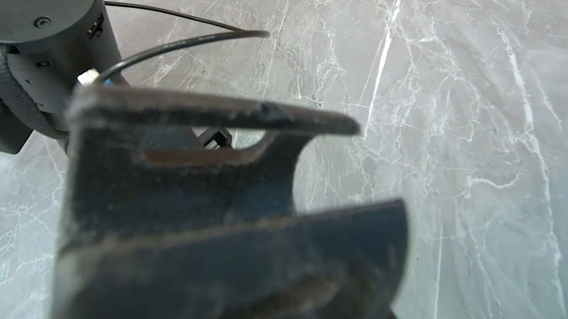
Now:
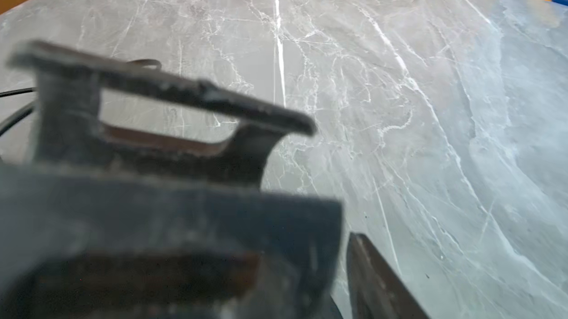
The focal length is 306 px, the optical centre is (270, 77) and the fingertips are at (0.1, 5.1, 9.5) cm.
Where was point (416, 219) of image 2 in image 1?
[476, 291]
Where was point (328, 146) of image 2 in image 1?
[403, 167]
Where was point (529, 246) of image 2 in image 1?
out of view
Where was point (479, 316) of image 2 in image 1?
out of view
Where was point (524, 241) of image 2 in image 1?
out of view
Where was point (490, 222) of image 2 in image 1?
out of view
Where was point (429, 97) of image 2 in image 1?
[549, 169]
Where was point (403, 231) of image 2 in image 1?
[454, 296]
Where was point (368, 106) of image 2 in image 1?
[466, 145]
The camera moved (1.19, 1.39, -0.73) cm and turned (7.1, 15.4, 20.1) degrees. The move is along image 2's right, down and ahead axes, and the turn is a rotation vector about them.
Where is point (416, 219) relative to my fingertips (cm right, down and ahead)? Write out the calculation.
Match in image 1: (476, 291)
Lens distortion: small, but non-square pixels can throw off triangulation
Estimated depth ≈ 22.8 cm
Right of the camera ≈ 11.0 cm
Down from the camera ≈ 9.9 cm
From the fingertips = (right, down, depth) - fingertips = (11.0, 9.9, 22.8) - (0.1, 5.1, 9.5) = (10.9, 4.8, 13.3) cm
Would closing now pinch that exact spot? no
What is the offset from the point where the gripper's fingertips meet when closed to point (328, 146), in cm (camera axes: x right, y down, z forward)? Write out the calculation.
Match in image 1: (403, 167)
Lens distortion: small
Without the rotation = (403, 167) rotated by (-7.1, -15.4, -20.1) degrees = (345, 164)
Shift in y = 164 - 146 = 18 px
Pixels from centre = 164 - 77 = 87 px
Depth = (focal length * move down - pixels from centre * move ahead) / shift = (306 * 1.39 - 87 * (-0.73)) / 18 = (425.34 - (-63.51)) / 18 = 488.85 / 18 = 27.2 cm
Right of the camera ≈ 5.1 cm
Down from the camera ≈ 5.7 cm
From the fingertips = (right, down, depth) - fingertips = (5.1, 5.7, 27.2) - (0.1, 5.1, 9.5) = (5.0, 0.6, 17.7) cm
Would closing now pinch that exact spot? no
